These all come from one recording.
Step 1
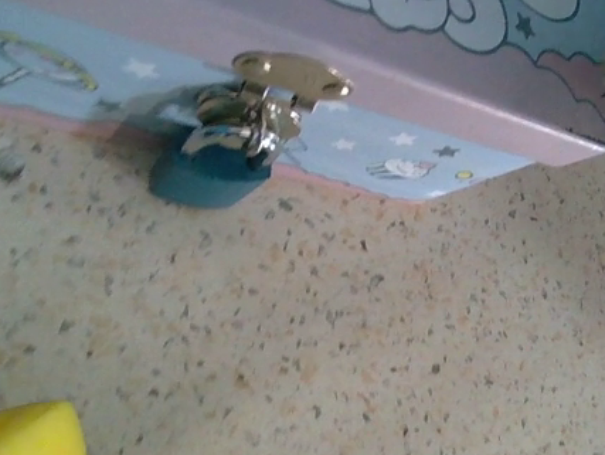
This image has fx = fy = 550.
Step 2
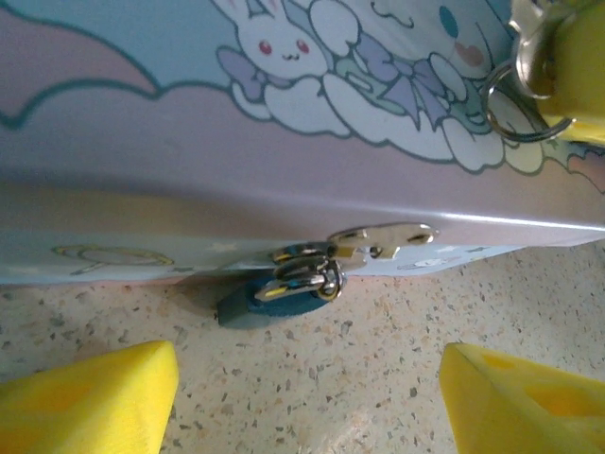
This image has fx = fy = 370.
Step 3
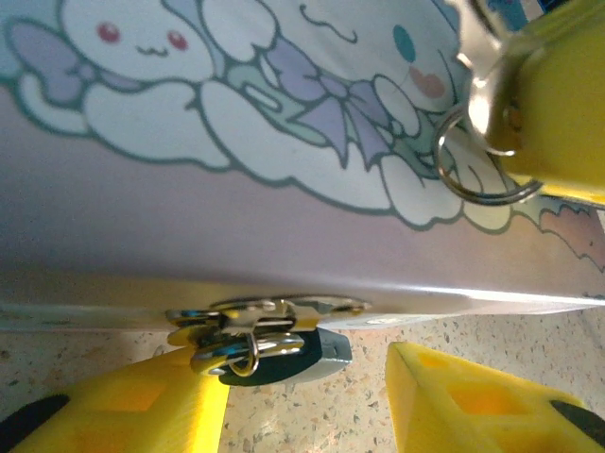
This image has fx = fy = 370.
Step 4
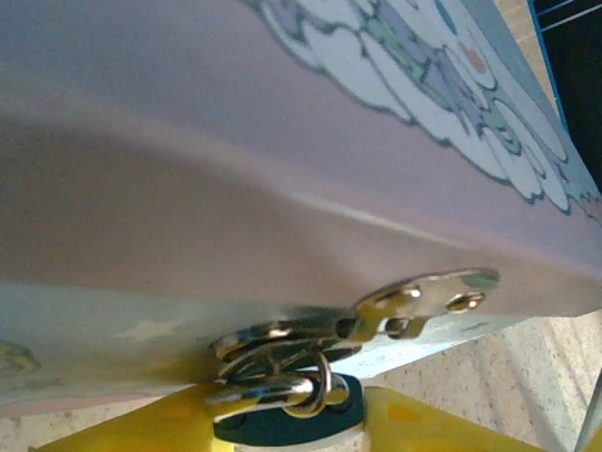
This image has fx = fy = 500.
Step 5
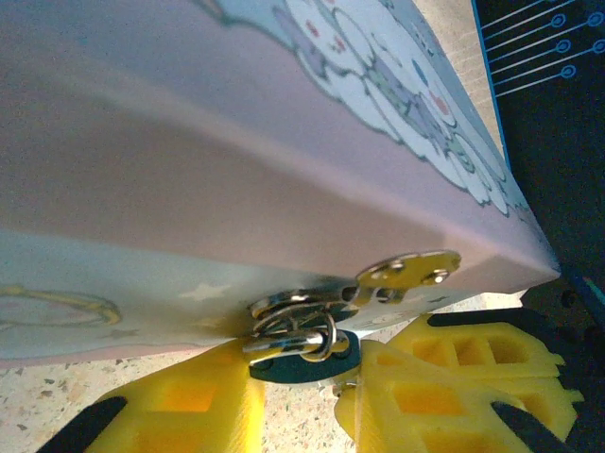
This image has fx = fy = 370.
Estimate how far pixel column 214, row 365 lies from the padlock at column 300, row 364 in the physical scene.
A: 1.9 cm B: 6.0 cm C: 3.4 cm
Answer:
A
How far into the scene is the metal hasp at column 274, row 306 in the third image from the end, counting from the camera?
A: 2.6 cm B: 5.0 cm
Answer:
B
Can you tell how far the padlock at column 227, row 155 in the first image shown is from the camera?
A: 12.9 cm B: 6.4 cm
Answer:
A
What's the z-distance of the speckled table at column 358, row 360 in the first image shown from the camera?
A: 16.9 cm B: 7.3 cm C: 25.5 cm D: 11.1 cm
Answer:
A
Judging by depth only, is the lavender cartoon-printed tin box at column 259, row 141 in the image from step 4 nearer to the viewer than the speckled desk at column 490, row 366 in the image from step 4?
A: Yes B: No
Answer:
A
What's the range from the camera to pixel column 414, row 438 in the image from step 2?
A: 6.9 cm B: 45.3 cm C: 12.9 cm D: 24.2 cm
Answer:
C
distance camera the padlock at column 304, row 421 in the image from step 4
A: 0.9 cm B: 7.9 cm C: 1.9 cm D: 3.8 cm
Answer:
B
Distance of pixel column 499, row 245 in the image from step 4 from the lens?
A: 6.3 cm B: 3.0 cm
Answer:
A
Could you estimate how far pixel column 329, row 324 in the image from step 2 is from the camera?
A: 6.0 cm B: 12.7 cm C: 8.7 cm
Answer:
B
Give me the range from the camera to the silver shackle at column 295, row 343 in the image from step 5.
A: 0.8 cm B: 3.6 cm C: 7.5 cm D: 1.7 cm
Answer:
C
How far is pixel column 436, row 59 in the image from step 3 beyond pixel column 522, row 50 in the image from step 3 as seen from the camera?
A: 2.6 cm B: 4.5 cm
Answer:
A
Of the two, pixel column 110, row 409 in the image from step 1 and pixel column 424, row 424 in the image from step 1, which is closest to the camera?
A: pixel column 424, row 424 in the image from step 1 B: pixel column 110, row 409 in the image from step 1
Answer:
B
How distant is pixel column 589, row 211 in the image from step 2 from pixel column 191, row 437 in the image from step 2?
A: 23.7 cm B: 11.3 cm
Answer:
B
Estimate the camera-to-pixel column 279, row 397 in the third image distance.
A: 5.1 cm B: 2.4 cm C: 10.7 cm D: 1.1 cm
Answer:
C
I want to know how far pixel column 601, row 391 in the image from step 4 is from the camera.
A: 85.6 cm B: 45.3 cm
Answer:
B
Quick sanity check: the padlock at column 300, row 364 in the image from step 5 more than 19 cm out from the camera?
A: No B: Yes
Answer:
A
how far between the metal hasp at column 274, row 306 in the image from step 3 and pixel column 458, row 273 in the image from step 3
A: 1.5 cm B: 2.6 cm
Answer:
B
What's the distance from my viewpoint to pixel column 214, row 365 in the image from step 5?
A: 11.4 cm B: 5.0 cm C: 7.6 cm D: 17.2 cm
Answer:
C
